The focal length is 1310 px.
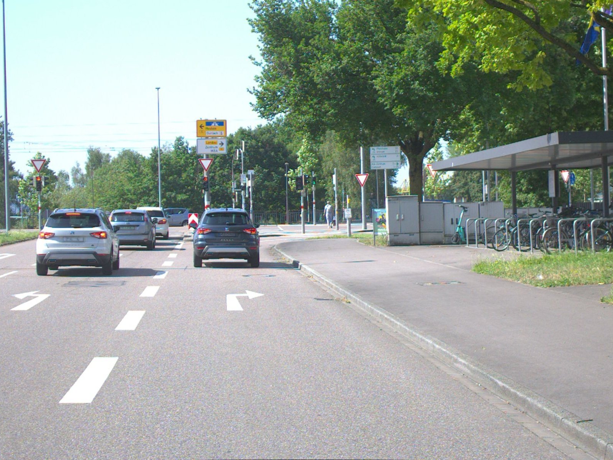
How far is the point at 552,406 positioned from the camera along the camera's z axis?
379 inches

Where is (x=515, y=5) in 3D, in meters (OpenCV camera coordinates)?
(3.62, -3.87, 22.84)

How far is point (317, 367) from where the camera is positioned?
12934 millimetres

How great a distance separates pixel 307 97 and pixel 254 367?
32.0m

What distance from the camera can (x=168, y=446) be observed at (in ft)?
28.3

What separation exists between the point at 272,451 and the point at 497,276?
1727cm

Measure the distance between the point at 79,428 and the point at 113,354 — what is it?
4.66m

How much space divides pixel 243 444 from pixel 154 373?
381 centimetres

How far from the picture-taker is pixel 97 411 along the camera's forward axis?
10.0 metres

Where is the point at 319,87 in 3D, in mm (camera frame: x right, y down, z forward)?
(456, -4893, 45549)

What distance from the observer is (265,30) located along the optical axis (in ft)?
149

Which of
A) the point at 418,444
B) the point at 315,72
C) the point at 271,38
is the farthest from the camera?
the point at 271,38

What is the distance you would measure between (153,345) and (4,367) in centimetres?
246

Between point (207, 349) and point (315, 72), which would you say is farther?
point (315, 72)

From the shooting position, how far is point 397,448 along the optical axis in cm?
851

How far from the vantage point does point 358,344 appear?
594 inches

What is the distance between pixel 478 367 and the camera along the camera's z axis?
39.3 feet

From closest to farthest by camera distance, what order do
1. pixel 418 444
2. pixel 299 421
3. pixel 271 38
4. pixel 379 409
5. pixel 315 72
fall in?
pixel 418 444, pixel 299 421, pixel 379 409, pixel 315 72, pixel 271 38

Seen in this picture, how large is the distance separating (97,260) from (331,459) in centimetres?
2168

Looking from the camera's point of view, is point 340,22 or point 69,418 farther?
point 340,22

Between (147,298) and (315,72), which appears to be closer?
(147,298)

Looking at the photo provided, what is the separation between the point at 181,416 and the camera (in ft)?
32.1

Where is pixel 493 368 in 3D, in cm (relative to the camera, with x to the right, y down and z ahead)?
(170, 125, 1200)
